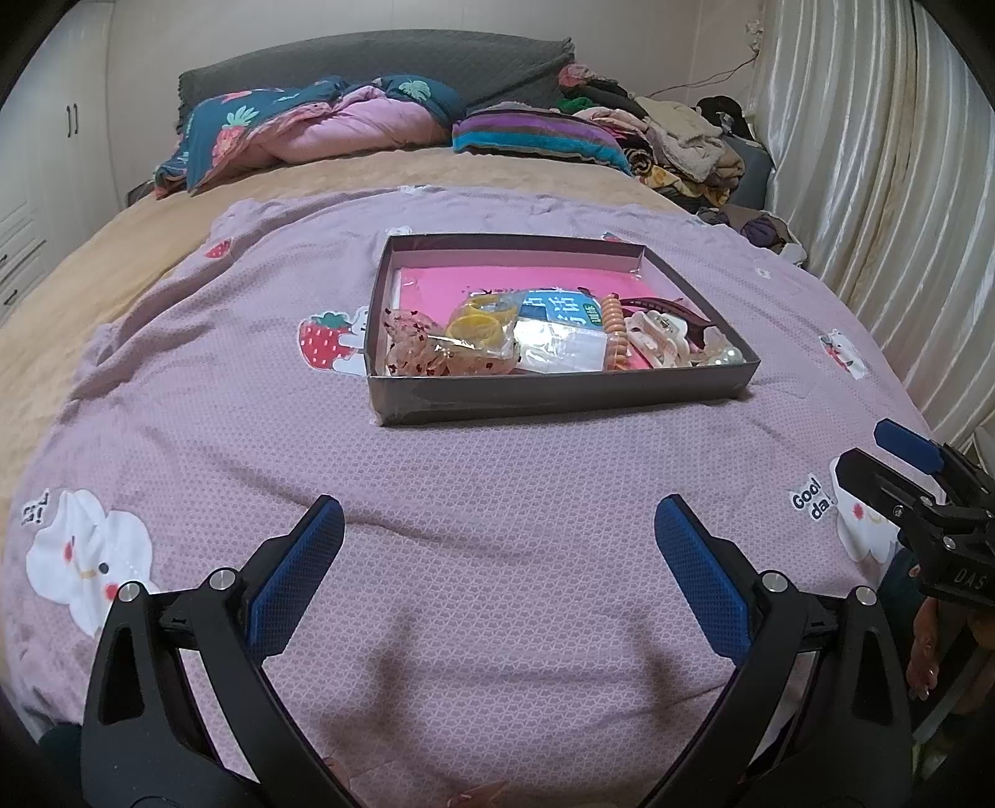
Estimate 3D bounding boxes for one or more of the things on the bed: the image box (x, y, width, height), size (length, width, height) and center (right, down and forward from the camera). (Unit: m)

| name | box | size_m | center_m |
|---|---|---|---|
| gray box | [364, 234, 396, 192] | [0.369, 0.239, 0.029] | [0.078, -0.089, 0.330] |

